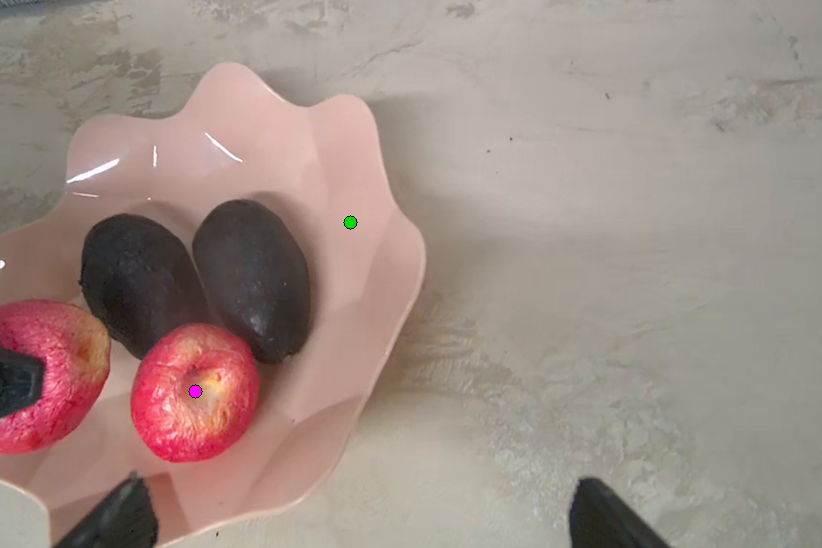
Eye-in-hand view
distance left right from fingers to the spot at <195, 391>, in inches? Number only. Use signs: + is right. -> -2.8
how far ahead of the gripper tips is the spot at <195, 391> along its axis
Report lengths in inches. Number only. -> 4.2
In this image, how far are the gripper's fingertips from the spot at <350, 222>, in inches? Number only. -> 7.8
